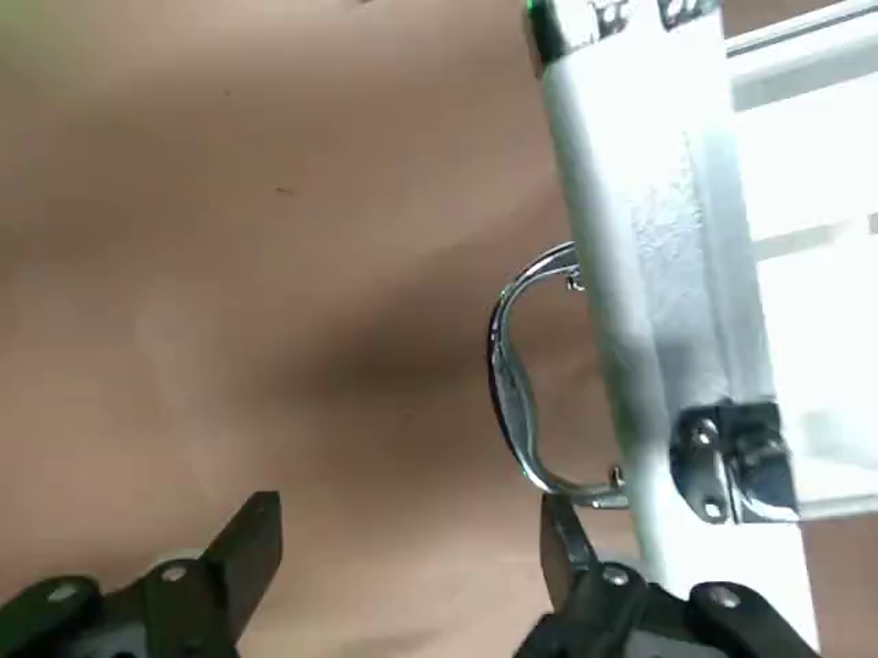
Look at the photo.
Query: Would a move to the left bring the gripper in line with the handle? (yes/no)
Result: No.
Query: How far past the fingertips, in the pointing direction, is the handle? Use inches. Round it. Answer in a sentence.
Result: The forward distance from the fingertips along the tool axis to the handle is 3 inches.
